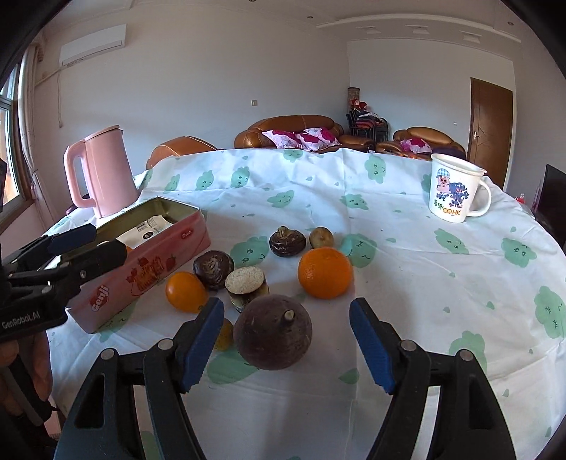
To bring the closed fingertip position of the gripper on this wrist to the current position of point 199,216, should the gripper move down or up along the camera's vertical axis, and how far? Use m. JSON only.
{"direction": "up", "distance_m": 0.069}

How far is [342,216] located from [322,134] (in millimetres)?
3054

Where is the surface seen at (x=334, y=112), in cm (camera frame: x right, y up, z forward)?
(97.3, 260.1, 367.1)

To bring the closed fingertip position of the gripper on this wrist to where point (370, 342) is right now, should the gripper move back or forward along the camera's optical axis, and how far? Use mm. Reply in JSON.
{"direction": "back", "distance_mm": 50}

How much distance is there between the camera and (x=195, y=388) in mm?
116

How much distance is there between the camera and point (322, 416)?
98mm

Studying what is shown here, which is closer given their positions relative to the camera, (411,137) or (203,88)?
(203,88)

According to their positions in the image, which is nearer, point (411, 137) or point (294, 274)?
point (294, 274)

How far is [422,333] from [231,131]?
117.68 inches

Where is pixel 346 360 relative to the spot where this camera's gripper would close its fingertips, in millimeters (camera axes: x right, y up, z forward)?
(40, -43, 0)

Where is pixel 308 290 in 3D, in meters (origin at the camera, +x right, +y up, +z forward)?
(0.019, -0.039, 0.179)

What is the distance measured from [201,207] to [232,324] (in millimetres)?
265

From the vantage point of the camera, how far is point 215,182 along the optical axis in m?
0.460

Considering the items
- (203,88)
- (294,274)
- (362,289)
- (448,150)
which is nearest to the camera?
(362,289)

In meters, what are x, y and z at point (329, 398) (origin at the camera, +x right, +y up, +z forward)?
(0.027, -0.096, 0.108)

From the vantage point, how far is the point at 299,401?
109 mm

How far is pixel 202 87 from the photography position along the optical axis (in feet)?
6.589

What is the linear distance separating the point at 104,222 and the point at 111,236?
18.3cm

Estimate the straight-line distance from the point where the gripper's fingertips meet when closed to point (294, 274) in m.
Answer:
0.083

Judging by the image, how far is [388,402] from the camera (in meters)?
0.097

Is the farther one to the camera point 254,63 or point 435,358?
point 254,63

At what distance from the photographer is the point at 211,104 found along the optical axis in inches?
86.46

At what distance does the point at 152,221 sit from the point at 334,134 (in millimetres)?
3570

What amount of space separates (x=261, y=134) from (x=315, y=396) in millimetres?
2806

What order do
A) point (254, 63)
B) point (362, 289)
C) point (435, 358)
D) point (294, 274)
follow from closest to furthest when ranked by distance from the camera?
point (435, 358) < point (362, 289) < point (294, 274) < point (254, 63)

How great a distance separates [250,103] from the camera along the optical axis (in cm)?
254.5

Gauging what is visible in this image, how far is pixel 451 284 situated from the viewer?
0.574ft
